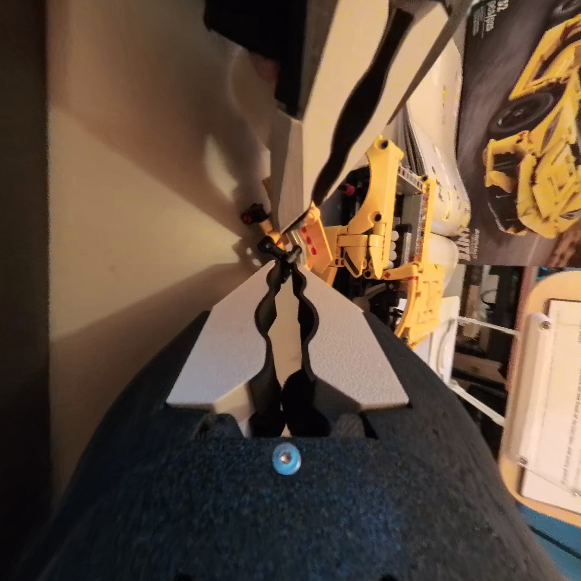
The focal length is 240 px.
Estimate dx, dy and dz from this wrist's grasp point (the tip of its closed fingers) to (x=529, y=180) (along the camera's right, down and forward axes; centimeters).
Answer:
(34.8, -14.5, 20.2)

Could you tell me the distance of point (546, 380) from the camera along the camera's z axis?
334 millimetres

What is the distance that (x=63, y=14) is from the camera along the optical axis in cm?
8.6

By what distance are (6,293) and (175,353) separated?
5.5cm

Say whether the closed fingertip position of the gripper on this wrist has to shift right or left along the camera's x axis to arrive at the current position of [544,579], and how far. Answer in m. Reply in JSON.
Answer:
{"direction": "right", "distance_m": 0.041}

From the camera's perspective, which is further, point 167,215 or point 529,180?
point 529,180

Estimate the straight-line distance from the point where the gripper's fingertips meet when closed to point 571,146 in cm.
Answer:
44.5

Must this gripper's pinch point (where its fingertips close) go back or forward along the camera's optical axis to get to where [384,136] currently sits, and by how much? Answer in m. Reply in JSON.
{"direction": "forward", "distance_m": 0.096}

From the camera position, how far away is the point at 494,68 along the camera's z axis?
1.170 feet

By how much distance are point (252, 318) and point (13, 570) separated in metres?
0.119

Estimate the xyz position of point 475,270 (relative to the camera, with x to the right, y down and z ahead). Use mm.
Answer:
(2587, -273, 3413)

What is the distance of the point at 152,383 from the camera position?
0.069 metres

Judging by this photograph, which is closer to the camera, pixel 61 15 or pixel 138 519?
pixel 138 519

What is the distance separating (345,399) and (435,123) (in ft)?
1.337

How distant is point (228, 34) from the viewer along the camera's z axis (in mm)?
83

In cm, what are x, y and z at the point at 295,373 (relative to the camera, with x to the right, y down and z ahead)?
(0.4, 6.7, 19.5)

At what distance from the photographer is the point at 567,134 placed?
0.322 m

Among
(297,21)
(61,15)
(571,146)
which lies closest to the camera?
(297,21)

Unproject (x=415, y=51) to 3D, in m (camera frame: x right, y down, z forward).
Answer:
(0.049, -0.094, 0.096)

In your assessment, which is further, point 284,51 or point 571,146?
point 571,146

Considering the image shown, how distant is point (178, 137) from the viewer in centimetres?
11.7

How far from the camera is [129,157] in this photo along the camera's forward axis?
0.343 feet

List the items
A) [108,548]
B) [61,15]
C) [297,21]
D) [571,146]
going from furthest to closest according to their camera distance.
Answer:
[571,146] > [61,15] > [297,21] > [108,548]

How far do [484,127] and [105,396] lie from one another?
0.553m

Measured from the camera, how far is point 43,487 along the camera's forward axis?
9.4cm

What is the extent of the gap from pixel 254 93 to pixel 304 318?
0.128m

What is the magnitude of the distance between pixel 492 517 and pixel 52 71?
0.574 ft
